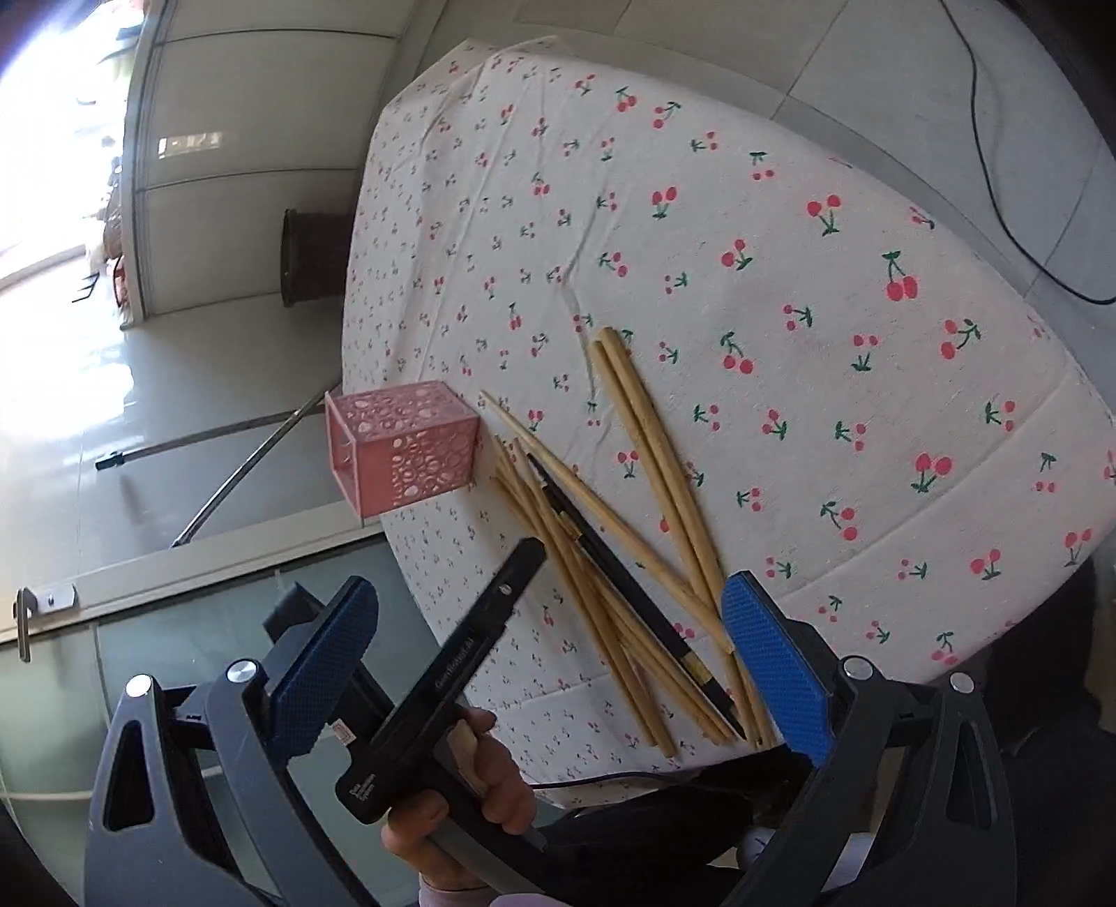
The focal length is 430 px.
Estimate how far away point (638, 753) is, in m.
0.269
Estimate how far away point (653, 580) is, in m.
0.224
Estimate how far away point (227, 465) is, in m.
0.696
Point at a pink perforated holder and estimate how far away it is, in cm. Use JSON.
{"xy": [401, 445], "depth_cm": 28.9}
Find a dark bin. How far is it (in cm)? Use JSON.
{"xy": [315, 241], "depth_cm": 79.6}
